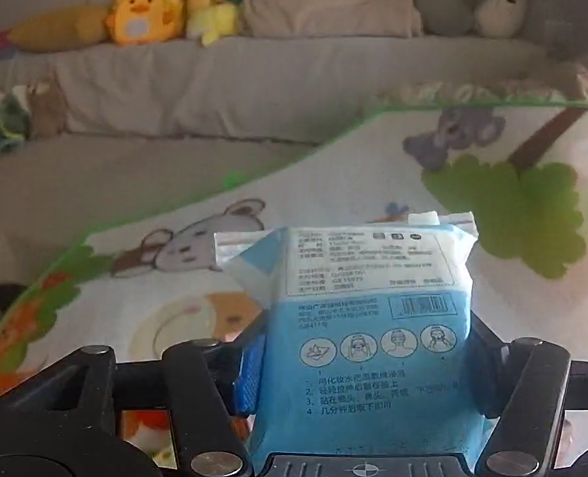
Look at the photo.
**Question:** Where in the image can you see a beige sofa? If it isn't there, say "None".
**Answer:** 202,104

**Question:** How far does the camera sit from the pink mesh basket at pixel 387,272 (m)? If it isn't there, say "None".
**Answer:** None

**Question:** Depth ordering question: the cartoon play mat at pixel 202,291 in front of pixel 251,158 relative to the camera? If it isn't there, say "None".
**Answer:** yes

